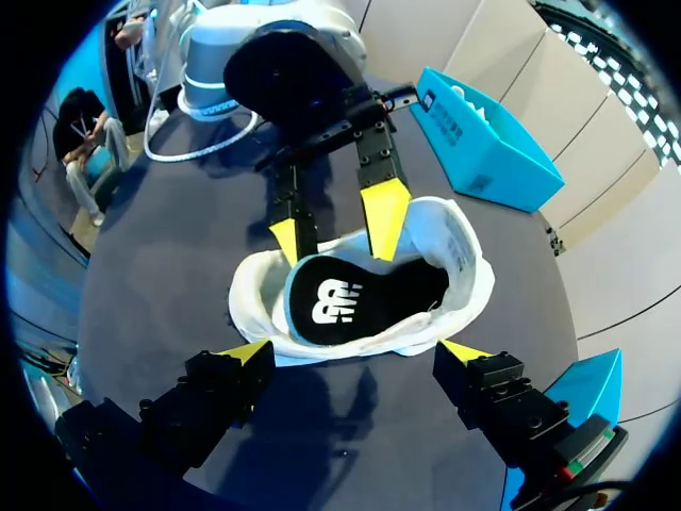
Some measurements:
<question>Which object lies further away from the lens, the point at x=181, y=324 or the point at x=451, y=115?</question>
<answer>The point at x=451, y=115</answer>
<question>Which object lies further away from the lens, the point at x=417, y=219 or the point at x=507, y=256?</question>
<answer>The point at x=507, y=256</answer>
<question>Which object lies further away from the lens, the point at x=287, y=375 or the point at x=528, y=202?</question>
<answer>The point at x=528, y=202</answer>
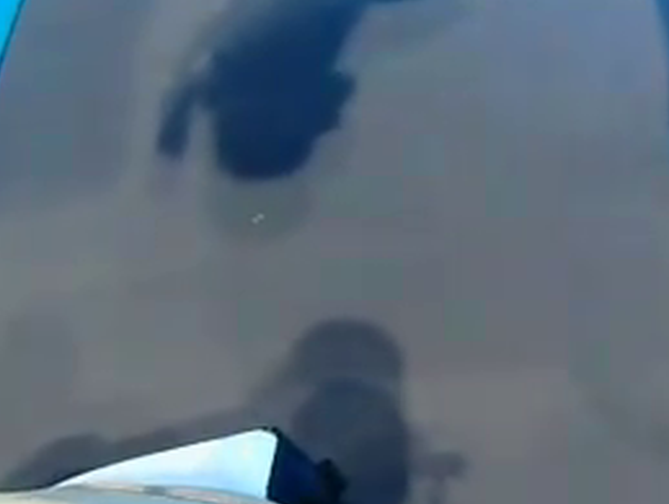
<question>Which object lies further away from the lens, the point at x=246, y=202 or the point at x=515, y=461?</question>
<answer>The point at x=246, y=202</answer>
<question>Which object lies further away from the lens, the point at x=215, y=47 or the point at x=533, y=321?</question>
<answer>The point at x=215, y=47</answer>
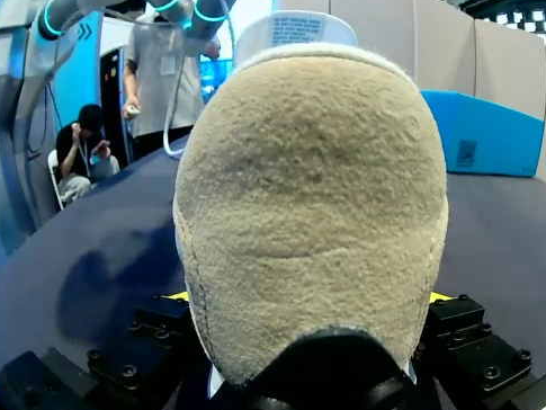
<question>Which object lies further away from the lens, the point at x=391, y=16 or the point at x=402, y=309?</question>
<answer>The point at x=391, y=16</answer>
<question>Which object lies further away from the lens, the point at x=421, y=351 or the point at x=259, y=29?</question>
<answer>The point at x=259, y=29</answer>
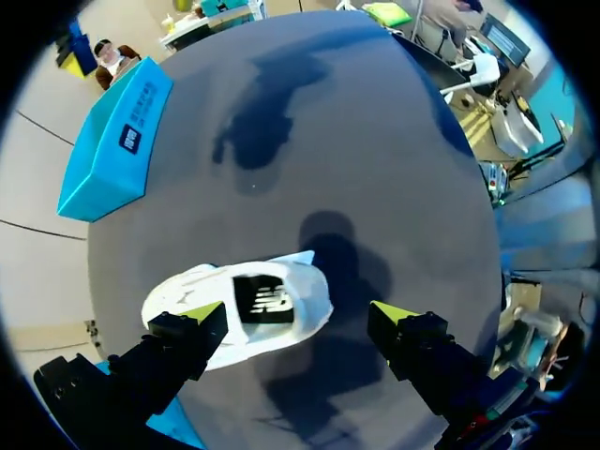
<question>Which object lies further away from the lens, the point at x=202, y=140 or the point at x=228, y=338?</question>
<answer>The point at x=202, y=140</answer>
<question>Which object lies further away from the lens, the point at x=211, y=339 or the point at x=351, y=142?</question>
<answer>The point at x=351, y=142</answer>
